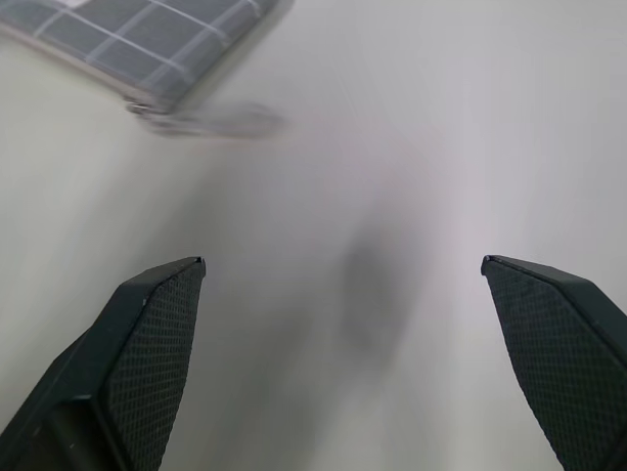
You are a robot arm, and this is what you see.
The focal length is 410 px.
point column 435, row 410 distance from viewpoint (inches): 5.2
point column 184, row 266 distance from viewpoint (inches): 3.5
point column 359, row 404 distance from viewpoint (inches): 5.4
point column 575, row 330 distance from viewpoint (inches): 2.7
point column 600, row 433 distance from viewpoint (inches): 2.4
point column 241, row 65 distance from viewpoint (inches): 8.9
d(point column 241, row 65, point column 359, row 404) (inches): 7.3
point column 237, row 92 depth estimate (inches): 8.4
